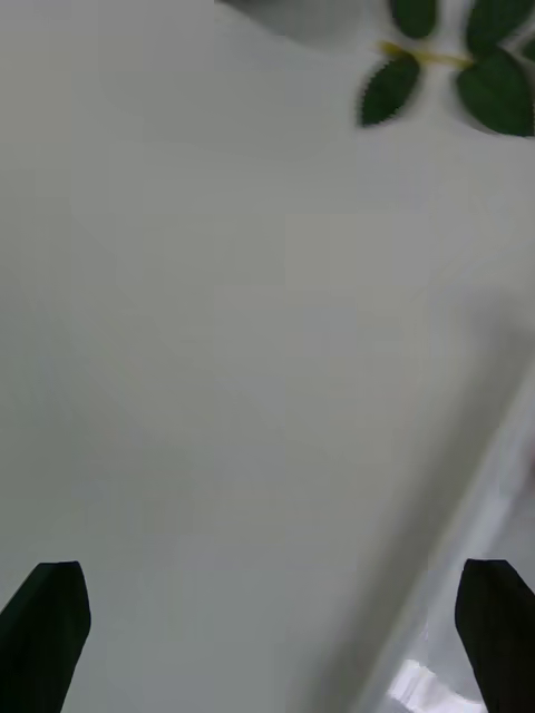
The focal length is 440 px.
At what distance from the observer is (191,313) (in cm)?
28.7

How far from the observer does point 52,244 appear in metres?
0.302

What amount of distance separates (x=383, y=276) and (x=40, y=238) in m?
0.234

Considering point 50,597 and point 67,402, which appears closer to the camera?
point 50,597

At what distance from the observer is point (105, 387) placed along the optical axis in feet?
0.984

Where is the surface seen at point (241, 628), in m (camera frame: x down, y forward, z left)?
(0.182, 0.291, 0.014)

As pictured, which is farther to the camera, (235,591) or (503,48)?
(235,591)

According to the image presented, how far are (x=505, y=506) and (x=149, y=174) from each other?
0.944ft

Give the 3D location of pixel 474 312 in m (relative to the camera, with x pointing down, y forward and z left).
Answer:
(-0.027, 0.257, -0.125)

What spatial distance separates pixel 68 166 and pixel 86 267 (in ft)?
0.232

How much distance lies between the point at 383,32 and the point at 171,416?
0.885 feet

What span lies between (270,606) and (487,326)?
0.224 m

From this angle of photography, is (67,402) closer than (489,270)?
No

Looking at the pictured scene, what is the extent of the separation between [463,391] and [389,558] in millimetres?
114

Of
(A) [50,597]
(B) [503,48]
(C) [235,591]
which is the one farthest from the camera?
(C) [235,591]

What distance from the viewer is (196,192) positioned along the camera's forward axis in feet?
0.926

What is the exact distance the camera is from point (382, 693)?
26.8 centimetres

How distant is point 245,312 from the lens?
11.04 inches

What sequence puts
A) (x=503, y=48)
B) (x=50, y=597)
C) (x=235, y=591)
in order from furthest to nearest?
(x=235, y=591) > (x=503, y=48) > (x=50, y=597)

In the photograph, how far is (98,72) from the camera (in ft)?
0.952

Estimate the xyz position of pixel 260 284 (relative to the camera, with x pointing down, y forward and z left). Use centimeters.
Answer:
(-4.7, 27.8, 0.1)

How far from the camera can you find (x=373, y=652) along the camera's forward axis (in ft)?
0.907

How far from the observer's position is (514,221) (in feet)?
0.822
